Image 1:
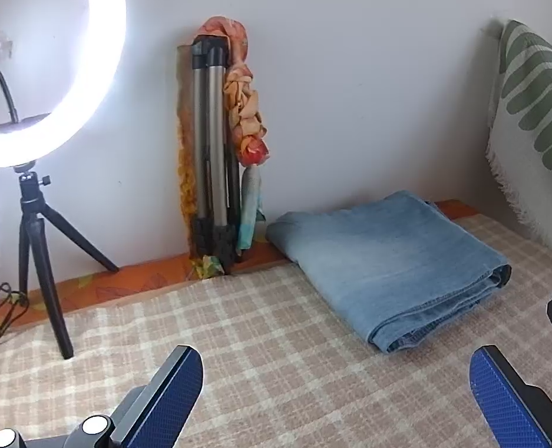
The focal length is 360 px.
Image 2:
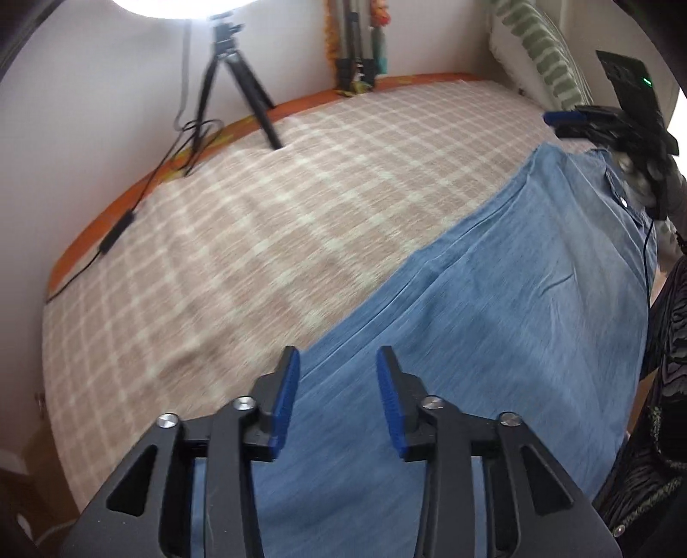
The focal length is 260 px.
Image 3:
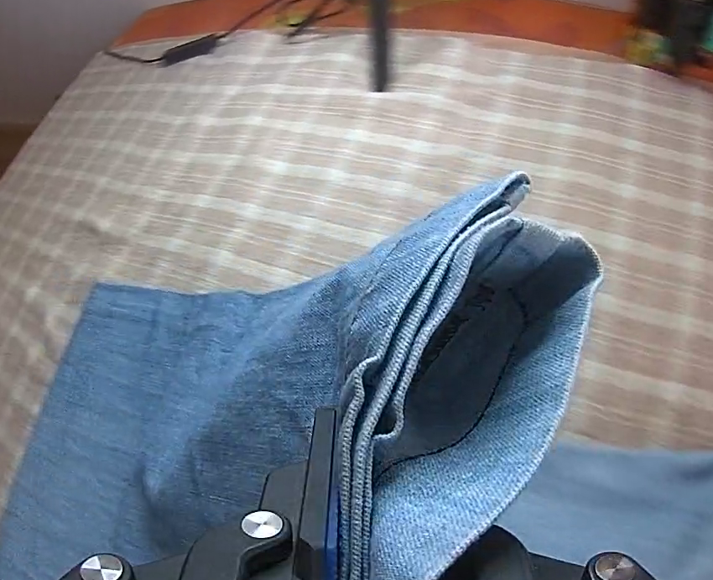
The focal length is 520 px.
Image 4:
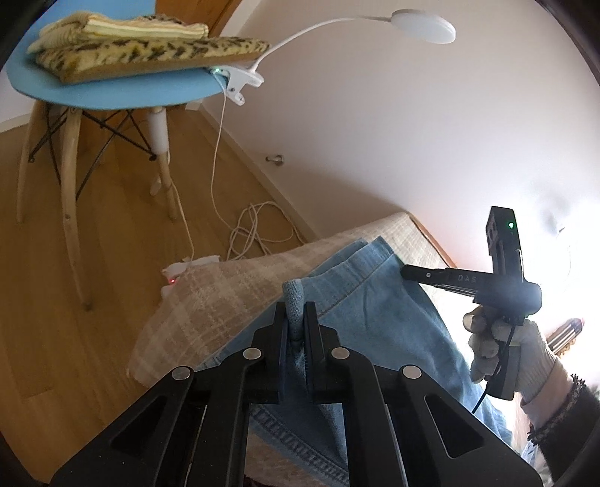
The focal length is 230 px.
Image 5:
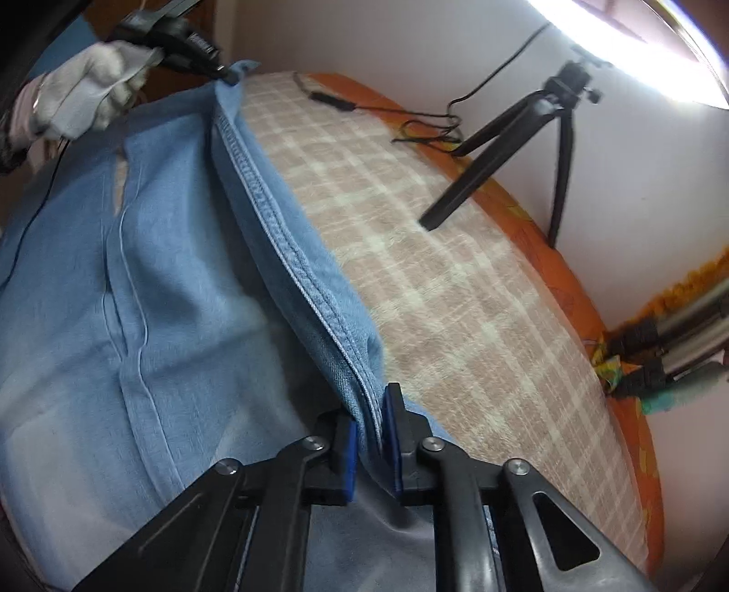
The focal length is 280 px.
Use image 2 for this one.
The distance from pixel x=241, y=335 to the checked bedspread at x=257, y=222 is 0.12 meters.
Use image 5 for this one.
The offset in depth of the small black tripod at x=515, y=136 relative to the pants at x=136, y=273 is 0.04 meters.
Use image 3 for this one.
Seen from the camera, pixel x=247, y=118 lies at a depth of 0.41 meters.
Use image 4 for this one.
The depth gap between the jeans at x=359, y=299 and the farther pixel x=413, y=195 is 0.38 meters.
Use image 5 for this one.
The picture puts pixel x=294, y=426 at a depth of 0.12 meters.
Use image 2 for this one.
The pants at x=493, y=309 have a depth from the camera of 0.18 meters.
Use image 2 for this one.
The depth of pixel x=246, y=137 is 0.35 meters.
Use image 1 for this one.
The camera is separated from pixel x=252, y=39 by 0.43 meters.
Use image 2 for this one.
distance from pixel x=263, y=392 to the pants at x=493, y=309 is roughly 0.18 meters
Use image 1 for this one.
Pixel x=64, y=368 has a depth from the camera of 0.34 meters.
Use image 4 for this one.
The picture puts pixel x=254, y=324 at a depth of 0.13 meters.
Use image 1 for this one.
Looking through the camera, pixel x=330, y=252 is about 0.46 meters away.
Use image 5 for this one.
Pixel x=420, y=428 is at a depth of 0.09 meters.
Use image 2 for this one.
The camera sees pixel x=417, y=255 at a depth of 0.22 meters.
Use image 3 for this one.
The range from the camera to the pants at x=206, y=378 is 0.30 meters.
